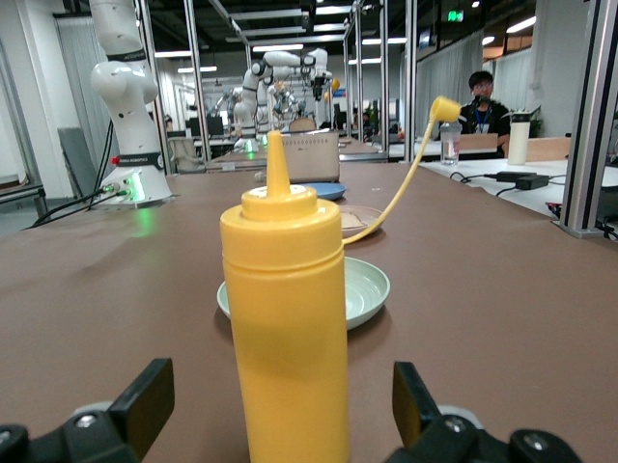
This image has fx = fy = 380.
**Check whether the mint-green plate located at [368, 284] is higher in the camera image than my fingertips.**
Yes.

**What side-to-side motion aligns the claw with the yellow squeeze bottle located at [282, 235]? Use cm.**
It comes to 0.2 cm left.

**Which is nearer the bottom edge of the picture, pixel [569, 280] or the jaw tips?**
The jaw tips are closer to the bottom edge than pixel [569, 280].

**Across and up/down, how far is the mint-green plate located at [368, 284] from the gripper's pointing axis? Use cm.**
The gripper should go 8.2 cm right and 3.5 cm down.

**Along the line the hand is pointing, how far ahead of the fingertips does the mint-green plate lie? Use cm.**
28.7 cm along the approach axis.

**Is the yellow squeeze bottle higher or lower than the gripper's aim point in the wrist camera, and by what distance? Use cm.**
Target offset 5.8 cm up.

